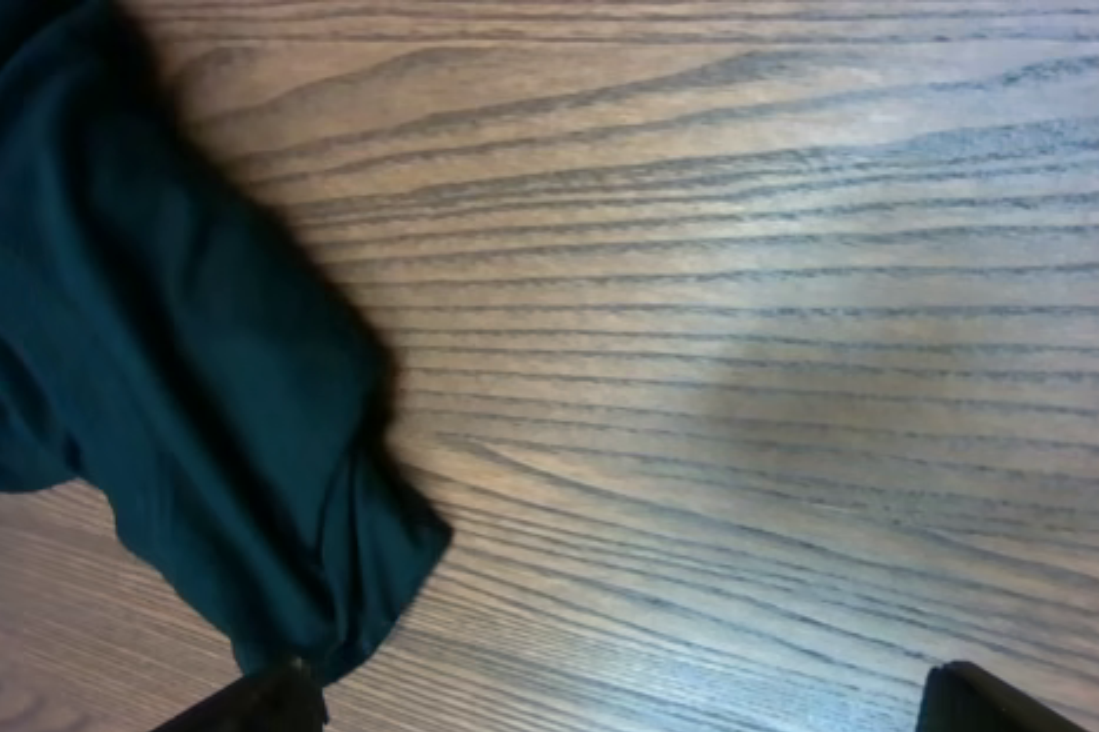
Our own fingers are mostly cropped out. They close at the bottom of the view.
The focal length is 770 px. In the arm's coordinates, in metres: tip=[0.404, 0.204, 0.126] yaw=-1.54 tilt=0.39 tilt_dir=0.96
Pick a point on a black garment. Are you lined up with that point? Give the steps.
Black garment: at (85, 269)
Going straight down, the gripper lands at: (766, 456)
Gap right in the picture ≈ -0.213 m
Gap up in the picture ≈ 0.052 m
Picture right, in the arm's axes = (cos(yaw), sin(yaw)) = (cos(-1.54), sin(-1.54)) = (0.031, -1.000)
Picture up, in the arm's axes = (-sin(yaw), cos(yaw)) = (1.000, 0.031)
Move = gap right × picture right + gap up × picture up = -0.213 × (0.031, -1.000) + 0.052 × (1.000, 0.031) = (0.045, 0.215) m
Target = tip + move = (0.404, 0.204) + (0.045, 0.215) = (0.449, 0.419) m
Length of the move = √(0.045² + 0.215²) = 0.220 m
Lined up (within 0.02 m)? 0.220 ≥ 0.02, so no
